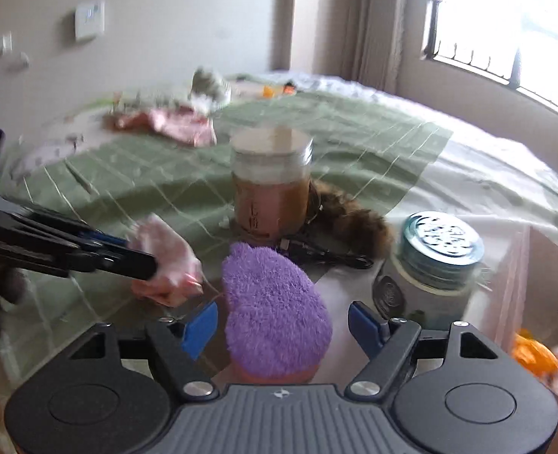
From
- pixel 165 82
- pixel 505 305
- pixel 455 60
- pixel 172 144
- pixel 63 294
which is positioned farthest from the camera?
pixel 455 60

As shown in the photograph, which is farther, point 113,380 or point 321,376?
point 321,376

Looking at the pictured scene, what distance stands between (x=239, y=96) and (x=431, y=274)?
2.673ft

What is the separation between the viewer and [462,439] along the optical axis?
3.4cm

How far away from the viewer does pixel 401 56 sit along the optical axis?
168.2cm

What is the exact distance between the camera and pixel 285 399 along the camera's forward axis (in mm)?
52

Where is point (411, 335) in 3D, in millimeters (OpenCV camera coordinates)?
(42, 34, 78)

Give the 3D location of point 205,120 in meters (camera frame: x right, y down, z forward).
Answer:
(-0.155, -0.224, 0.549)

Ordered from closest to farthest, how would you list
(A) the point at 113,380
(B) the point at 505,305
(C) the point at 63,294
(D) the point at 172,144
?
(A) the point at 113,380
(B) the point at 505,305
(C) the point at 63,294
(D) the point at 172,144

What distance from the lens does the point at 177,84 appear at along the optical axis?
4.085 ft

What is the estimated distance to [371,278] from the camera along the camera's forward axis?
0.243m

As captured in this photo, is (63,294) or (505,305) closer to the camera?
(505,305)

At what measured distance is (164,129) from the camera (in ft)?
1.675

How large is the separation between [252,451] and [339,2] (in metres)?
2.373

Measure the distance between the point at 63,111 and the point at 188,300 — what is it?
129.2 centimetres

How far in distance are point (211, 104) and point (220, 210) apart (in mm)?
447

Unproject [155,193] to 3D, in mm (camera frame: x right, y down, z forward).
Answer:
(-145, -40, 309)

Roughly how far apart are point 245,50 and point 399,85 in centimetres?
116.8

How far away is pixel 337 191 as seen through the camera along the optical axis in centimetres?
31.4

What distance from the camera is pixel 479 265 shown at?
0.529 ft

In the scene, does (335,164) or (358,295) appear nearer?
(358,295)

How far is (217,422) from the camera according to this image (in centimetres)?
4.5

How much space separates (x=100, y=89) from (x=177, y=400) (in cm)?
140.9
